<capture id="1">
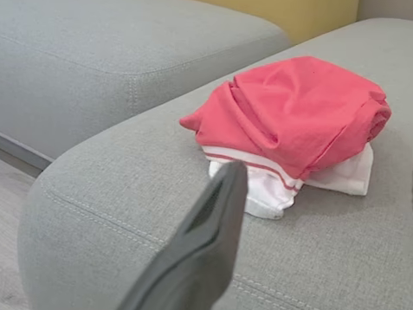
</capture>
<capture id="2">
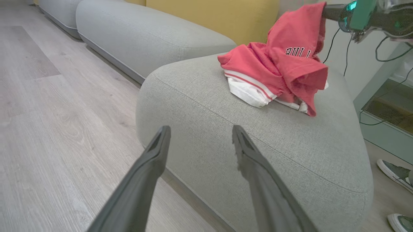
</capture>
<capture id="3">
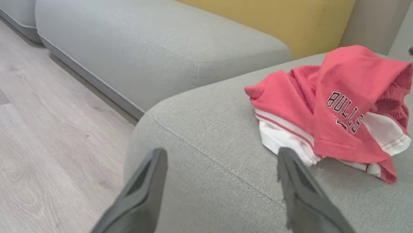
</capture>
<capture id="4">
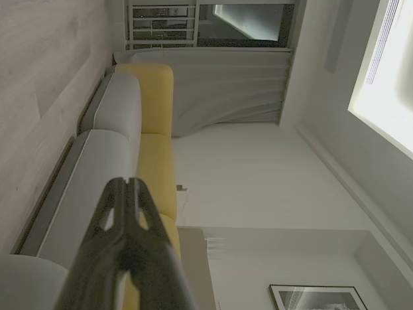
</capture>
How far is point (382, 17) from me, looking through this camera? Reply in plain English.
The image puts point (382, 17) at a depth of 3.123 metres.
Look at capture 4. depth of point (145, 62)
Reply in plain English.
The distance from the camera to point (145, 62) is 3.519 metres.
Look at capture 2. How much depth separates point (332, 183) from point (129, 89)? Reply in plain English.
Compared with point (332, 183), point (129, 89) is farther from the lens by 0.655 metres.
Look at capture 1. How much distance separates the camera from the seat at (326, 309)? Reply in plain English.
The seat at (326, 309) has a depth from the camera of 0.344 metres.
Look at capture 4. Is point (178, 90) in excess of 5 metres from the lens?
No.
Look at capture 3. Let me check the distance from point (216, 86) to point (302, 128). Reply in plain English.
The direct distance between point (216, 86) and point (302, 128) works out to 0.245 metres.
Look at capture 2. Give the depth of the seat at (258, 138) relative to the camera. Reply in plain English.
The camera sees the seat at (258, 138) at a depth of 0.286 metres.
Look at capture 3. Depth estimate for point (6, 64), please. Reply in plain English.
The image puts point (6, 64) at a depth of 1.358 metres.
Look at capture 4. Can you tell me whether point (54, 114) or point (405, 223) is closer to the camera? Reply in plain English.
Of point (54, 114) and point (405, 223), nearest the camera position is point (54, 114).
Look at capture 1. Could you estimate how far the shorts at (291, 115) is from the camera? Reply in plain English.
The distance from the camera to the shorts at (291, 115) is 0.390 metres.
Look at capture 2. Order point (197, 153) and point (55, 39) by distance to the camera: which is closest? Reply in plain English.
Of point (197, 153) and point (55, 39), the camera is closer to point (197, 153).
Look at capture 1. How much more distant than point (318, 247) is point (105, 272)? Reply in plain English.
The depth of point (105, 272) exceeds that of point (318, 247) by 0.077 metres.
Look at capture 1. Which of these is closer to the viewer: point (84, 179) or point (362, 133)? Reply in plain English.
Between point (84, 179) and point (362, 133), the one closer to the camera is point (362, 133).
